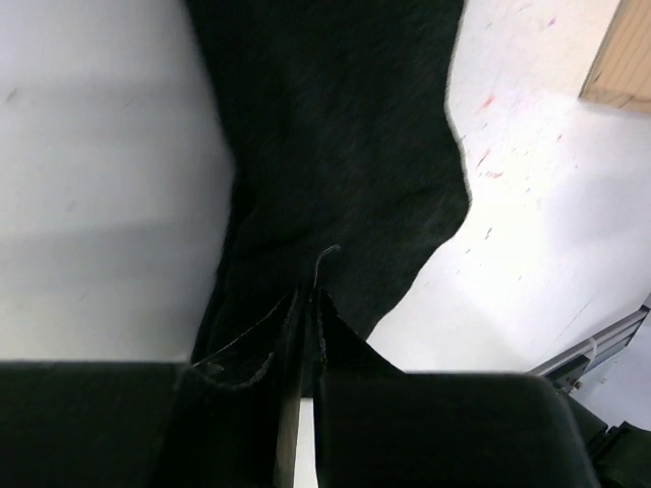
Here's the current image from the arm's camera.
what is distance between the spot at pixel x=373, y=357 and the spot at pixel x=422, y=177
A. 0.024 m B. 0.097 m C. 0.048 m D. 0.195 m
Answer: B. 0.097 m
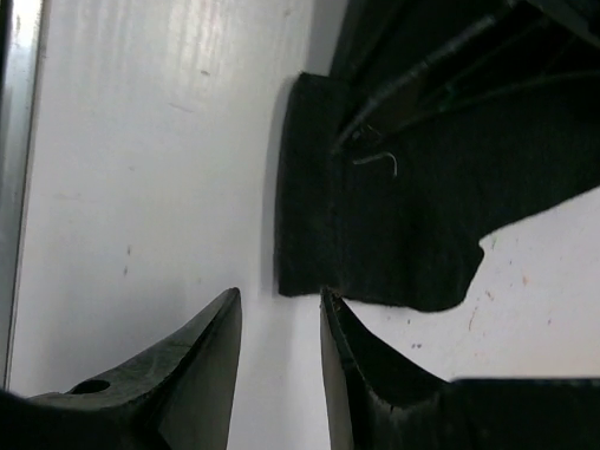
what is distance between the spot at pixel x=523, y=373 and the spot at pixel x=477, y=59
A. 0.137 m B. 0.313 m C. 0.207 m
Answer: C. 0.207 m
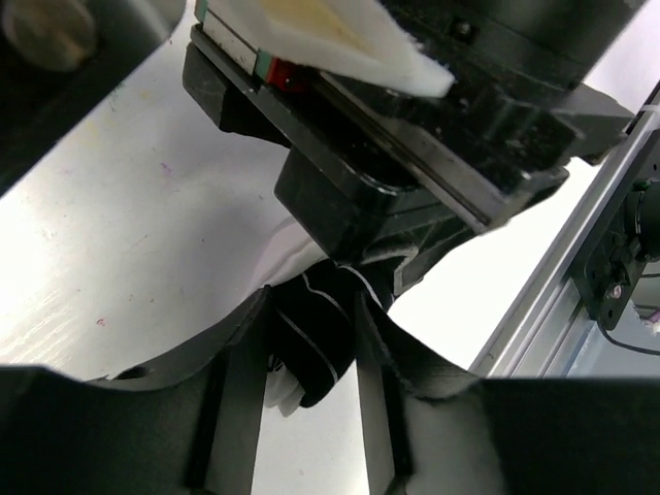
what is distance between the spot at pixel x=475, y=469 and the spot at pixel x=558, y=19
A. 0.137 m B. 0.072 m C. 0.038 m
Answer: B. 0.072 m
